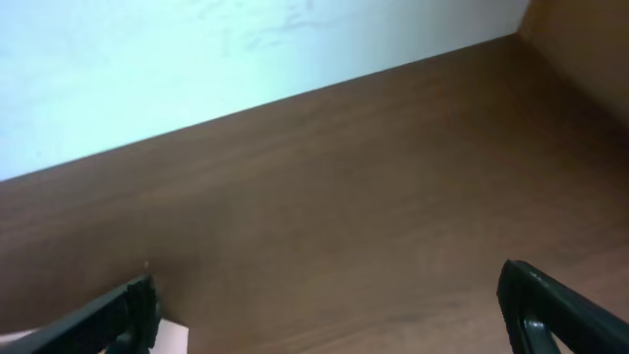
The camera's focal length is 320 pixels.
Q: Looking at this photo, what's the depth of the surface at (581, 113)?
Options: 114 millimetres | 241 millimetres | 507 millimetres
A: 507 millimetres
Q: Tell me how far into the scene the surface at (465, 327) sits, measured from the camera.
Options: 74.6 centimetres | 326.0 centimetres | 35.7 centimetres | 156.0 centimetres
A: 35.7 centimetres
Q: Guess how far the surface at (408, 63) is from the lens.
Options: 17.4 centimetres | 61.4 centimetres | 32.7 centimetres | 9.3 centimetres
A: 61.4 centimetres
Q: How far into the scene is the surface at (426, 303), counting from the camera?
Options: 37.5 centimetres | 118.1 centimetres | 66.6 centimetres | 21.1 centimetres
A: 37.5 centimetres
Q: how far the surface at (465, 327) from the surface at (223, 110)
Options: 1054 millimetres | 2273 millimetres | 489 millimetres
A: 489 millimetres
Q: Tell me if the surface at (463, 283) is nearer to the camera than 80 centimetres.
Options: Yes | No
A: Yes
